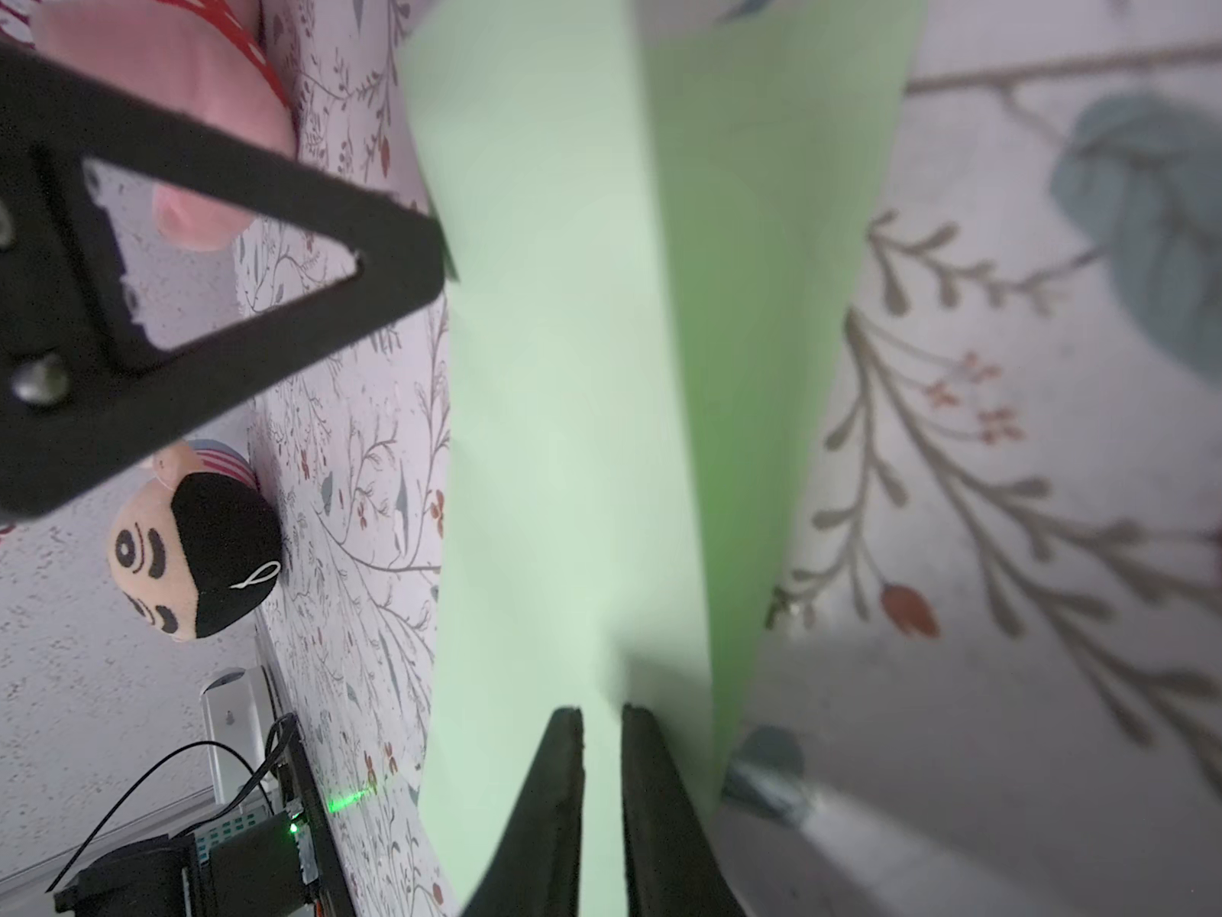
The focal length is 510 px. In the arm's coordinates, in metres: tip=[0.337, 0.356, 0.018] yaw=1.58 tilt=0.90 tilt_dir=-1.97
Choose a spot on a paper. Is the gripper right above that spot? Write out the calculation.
Paper: pixel (574, 398)
Going straight down, the gripper lands at: (632, 719)
Gap right in the image ≈ -0.011 m
Gap up in the image ≈ 0.058 m
Image right, in the arm's axes = (cos(yaw), sin(yaw)) = (cos(1.58), sin(1.58)) = (-0.009, 1.000)
Image up, in the arm's axes = (-sin(yaw), cos(yaw)) = (-1.000, -0.009)
Move = gap right × image right + gap up × image up = -0.011 × (-0.009, 1.000) + 0.058 × (-1.000, -0.009) = (-0.058, -0.012) m
Target = tip + move = (0.337, 0.356) + (-0.058, -0.012) = (0.279, 0.344) m
Distance to move = √((-0.058)² + (-0.012)²) = 0.059 m
Lined up (within 0.02 m)? 0.059 ≥ 0.02, so no
